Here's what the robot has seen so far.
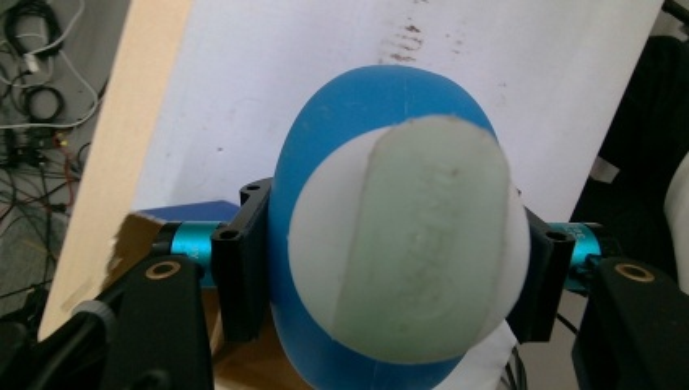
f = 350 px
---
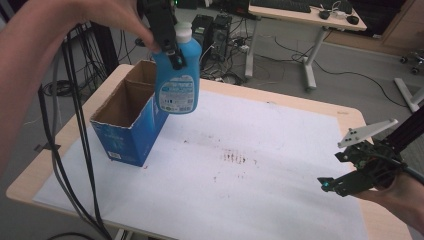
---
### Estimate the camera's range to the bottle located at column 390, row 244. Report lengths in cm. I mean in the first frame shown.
6.0 centimetres

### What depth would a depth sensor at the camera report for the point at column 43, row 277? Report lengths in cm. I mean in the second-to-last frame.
123.6 centimetres

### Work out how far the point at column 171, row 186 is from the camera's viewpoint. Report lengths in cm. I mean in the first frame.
44.4 centimetres

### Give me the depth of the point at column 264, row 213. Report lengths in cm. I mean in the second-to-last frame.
9.0 centimetres

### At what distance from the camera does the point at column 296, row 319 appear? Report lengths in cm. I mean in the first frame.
8.5 centimetres

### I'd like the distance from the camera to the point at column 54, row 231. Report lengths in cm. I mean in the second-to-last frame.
121.9 centimetres

